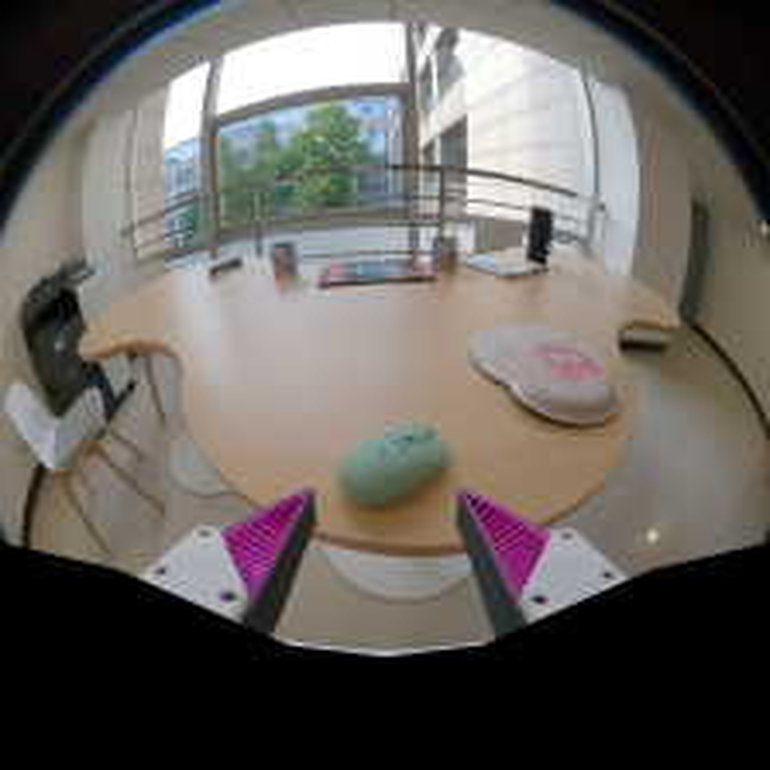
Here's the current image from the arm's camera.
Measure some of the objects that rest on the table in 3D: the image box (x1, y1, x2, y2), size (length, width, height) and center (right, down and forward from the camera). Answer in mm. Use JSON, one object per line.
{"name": "green computer mouse", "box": [337, 423, 450, 505], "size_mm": [96, 48, 31], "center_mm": [9, 69, 247]}

